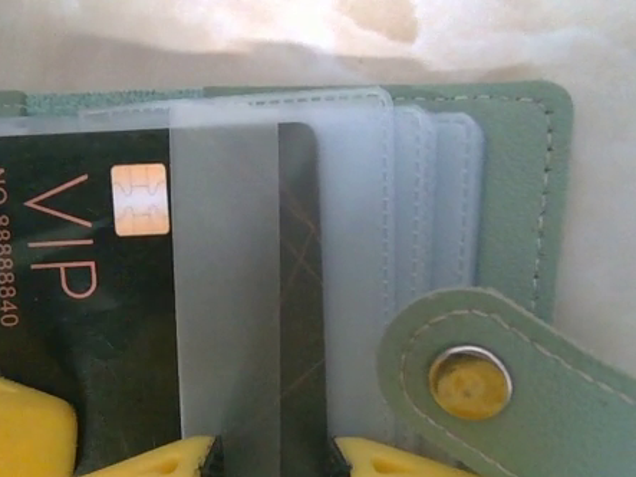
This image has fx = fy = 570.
To turn away from the card holder @ (527,173), should the wrist camera pan left or right? -> left
To set a sponge in the opposite half of the image from the black card @ (88,331), should the robot put it in the left or right half? -> right
